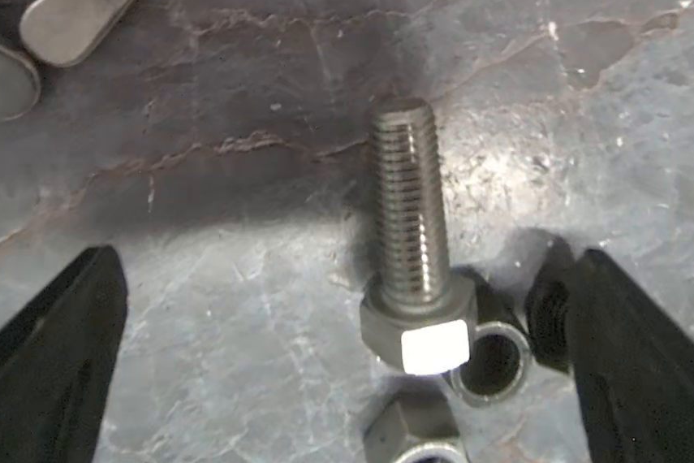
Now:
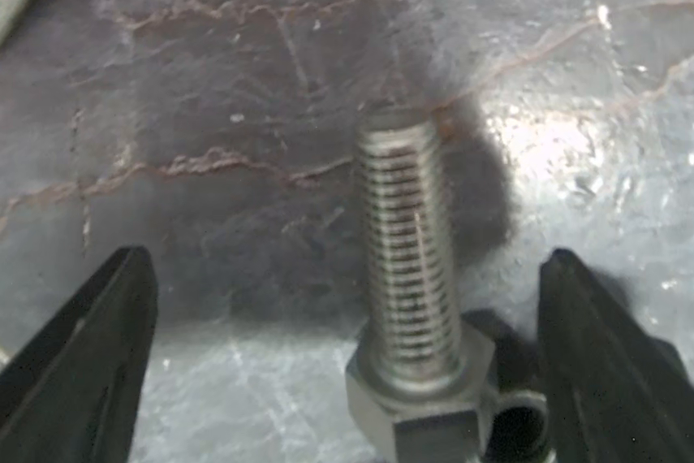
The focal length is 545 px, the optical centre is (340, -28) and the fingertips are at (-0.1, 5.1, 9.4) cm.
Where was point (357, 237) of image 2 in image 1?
[366, 203]
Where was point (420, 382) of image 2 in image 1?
[419, 307]
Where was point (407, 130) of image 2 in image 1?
[410, 111]
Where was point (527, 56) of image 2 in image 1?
[496, 60]
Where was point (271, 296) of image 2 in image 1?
[296, 255]
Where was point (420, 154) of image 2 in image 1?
[419, 130]
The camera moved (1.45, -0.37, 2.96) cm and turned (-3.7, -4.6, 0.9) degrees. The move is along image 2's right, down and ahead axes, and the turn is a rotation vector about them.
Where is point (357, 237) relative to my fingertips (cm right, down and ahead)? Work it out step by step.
Same point in image 1: (366, 203)
Lens distortion: small
Corrected for the turn = (366, 203) rotated by (3.7, 4.6, -0.9) degrees = (412, 163)
Disparity in y = 163 - 237 = -74 px
Pixels from centre = 163 - (-28) = 191 px
Depth = (focal length * move down - pixels from centre * move ahead) / disparity = (545 * (-0.37) - 191 * 2.96) / (-74) = (-201.65 - 565.36) / (-74) = -767.01 / (-74) = 10.4 cm
Right of the camera: about 0.3 cm
Down from the camera: about 4.7 cm
From the fingertips = (right, down, depth) - fingertips = (0.3, 4.7, 10.4) - (-0.1, 5.1, 9.4) = (0.4, -0.4, 1.0) cm
Is that point where the fingertips would close? maybe
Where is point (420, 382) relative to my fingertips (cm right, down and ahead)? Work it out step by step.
Same point in image 1: (419, 307)
Lens distortion: small
Corrected for the turn = (419, 307) rotated by (3.7, 4.6, -0.9) degrees = (465, 263)
Disparity in y = 263 - 382 = -119 px
Pixels from centre = 263 - (-28) = 291 px
Depth = (focal length * move down - pixels from centre * move ahead) / disparity = (545 * (-0.37) - 291 * 2.96) / (-119) = (-201.65 - 861.36) / (-119) = -1063.01 / (-119) = 8.9 cm
Right of the camera: about 1.3 cm
Down from the camera: about 6.3 cm
From the fingertips = (right, down, depth) - fingertips = (1.3, 6.3, 8.9) - (-0.1, 5.1, 9.4) = (1.4, 1.2, -0.5) cm
Is that point where the fingertips would close? yes
